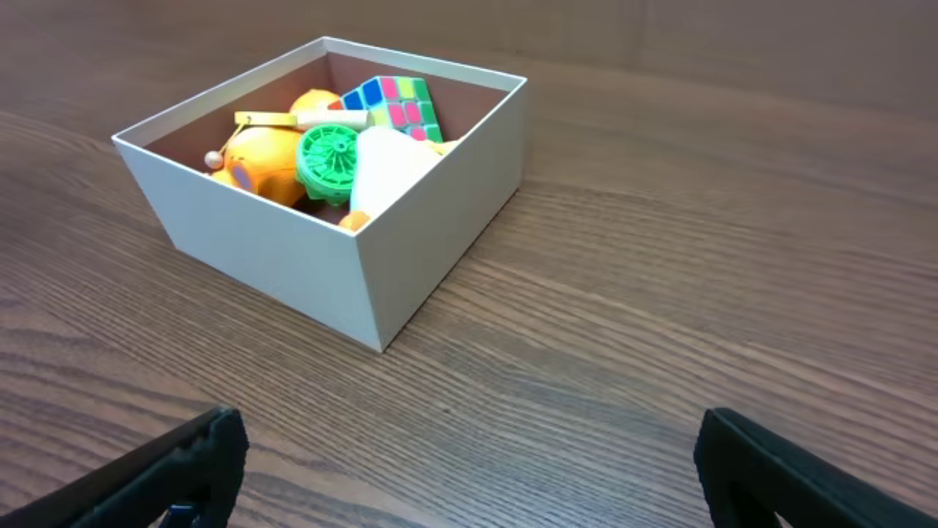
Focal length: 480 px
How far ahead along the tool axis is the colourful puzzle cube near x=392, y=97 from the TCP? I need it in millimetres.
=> 299 millimetres
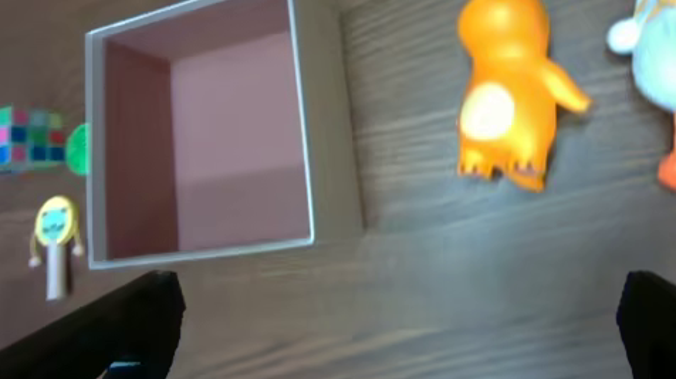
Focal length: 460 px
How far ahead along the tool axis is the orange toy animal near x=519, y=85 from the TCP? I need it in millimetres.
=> 212 millimetres
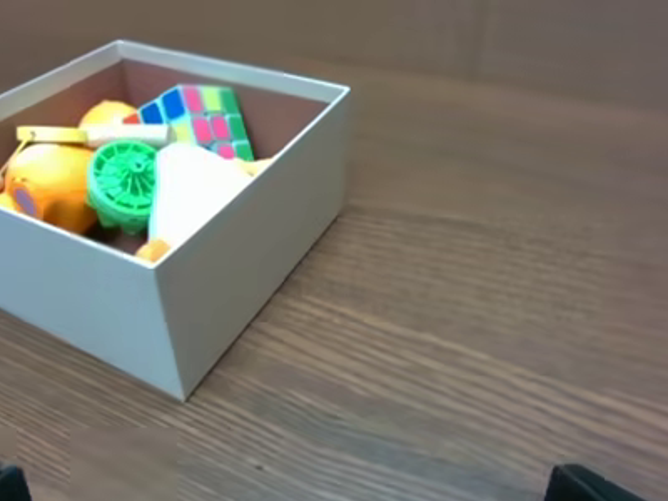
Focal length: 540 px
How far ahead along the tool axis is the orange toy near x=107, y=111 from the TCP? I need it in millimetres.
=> 318 millimetres
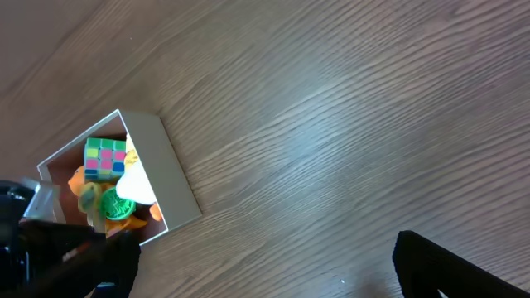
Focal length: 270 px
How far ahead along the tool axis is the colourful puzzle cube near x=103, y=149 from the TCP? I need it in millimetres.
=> 316 millimetres
